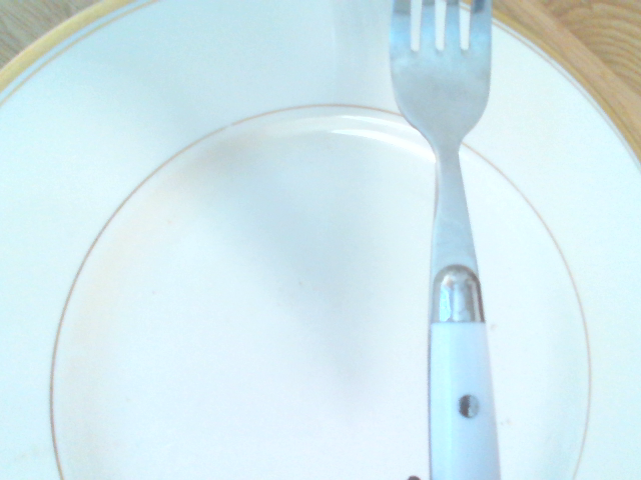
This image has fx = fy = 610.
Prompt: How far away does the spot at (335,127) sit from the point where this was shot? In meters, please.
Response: 0.192 m.

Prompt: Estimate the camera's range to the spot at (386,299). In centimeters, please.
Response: 19.5 cm.

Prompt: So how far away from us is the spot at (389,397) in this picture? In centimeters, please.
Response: 19.4 cm.

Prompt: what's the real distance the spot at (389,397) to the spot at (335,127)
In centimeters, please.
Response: 8.8 cm.

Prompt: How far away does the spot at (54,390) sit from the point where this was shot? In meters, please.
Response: 0.164 m.

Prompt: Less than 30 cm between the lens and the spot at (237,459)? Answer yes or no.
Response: Yes.

